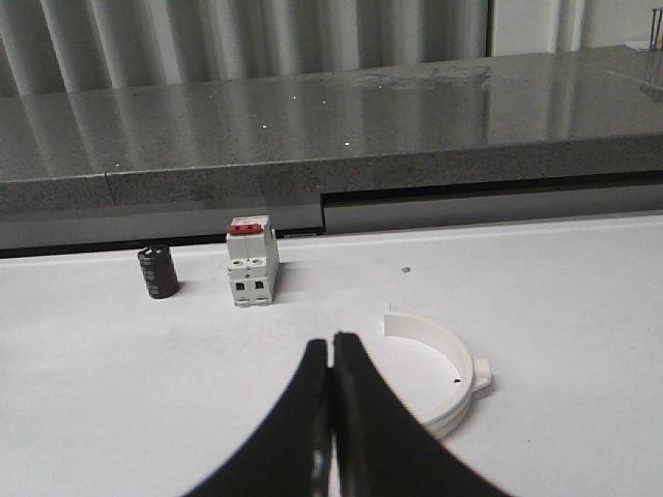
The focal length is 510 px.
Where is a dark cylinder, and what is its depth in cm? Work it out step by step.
Position in the image: (157, 268)
Opposite edges: (151, 245), (165, 297)
Size in the image = √((165 - 151)² + (297 - 245)²) = 54 px
True size ≈ 5.3 cm
Depth = focal length × true size / size in the image = 510 × 5.3 / 54 = 50.1 cm
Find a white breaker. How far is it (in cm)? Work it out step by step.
Position in the image: (252, 237)
Opposite edges: (250, 216), (255, 303)
Size in the image = √((255 - 250)² + (303 - 216)²) = 87 px
True size ≈ 8.2 cm
Depth = focal length × true size / size in the image = 510 × 8.2 / 87 = 48.1 cm
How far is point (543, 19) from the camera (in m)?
1.047
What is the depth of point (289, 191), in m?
0.557
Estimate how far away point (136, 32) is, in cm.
107.6
